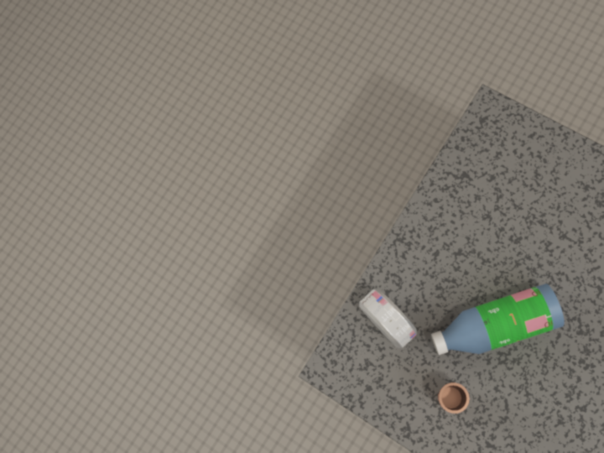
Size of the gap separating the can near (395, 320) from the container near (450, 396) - 73 millimeters
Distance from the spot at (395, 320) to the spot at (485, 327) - 120 millimeters
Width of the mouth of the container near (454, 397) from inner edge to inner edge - 32 millimeters
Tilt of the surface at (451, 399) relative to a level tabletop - 0°
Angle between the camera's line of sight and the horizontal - 75°
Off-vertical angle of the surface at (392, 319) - 79°
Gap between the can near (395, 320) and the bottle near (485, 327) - 21 millimeters
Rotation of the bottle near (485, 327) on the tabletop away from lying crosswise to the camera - 18°
